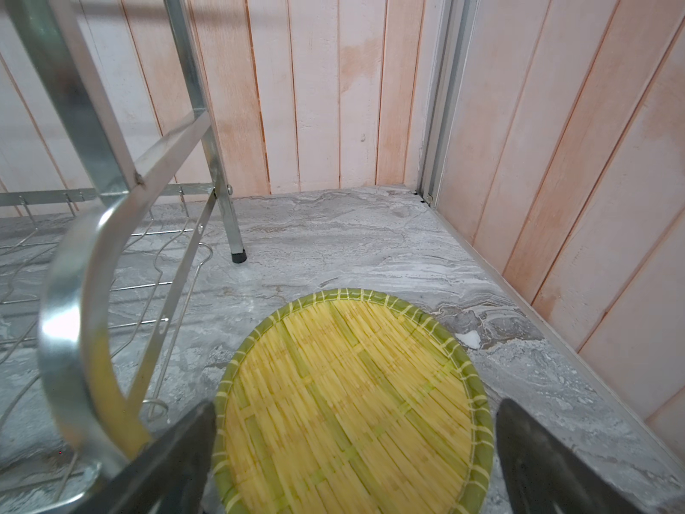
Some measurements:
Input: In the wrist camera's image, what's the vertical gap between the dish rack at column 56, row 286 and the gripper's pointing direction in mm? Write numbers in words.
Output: up thirty-nine millimetres
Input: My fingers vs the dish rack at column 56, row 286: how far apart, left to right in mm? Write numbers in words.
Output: left ninety-one millimetres
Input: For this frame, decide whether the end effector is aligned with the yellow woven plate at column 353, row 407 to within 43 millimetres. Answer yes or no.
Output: no
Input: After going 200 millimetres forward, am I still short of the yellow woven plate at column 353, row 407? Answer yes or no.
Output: no
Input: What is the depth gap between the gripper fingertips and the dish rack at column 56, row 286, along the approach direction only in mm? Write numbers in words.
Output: fourteen millimetres
